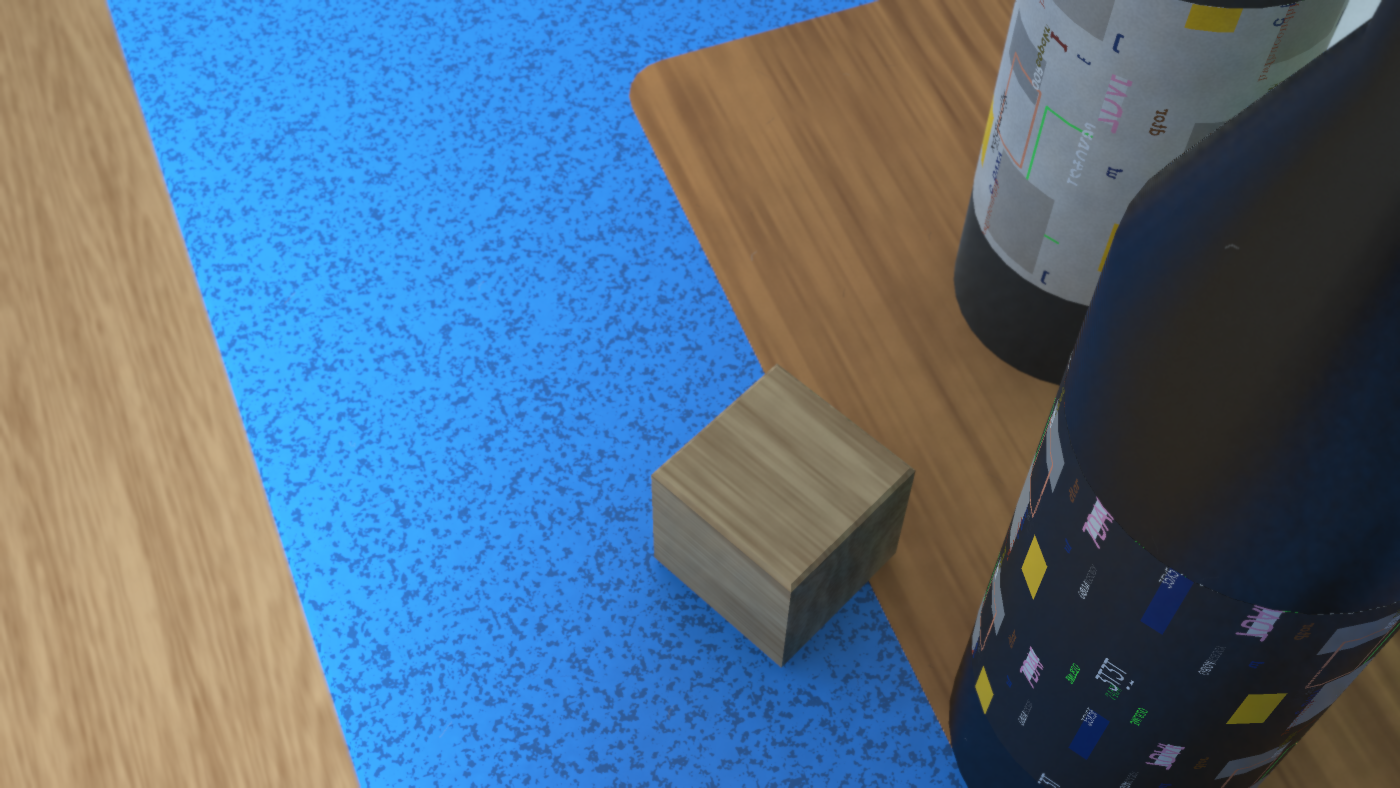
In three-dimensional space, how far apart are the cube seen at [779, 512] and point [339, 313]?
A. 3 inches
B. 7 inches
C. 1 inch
B. 7 inches
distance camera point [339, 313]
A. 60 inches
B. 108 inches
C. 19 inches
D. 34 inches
C. 19 inches
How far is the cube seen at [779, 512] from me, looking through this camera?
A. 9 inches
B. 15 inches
B. 15 inches
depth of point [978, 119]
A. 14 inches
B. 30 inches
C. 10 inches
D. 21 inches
D. 21 inches
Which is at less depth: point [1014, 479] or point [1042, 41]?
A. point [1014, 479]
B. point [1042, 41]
B. point [1042, 41]
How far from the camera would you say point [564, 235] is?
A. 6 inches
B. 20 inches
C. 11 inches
B. 20 inches
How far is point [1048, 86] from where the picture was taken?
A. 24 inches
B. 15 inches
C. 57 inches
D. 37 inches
B. 15 inches
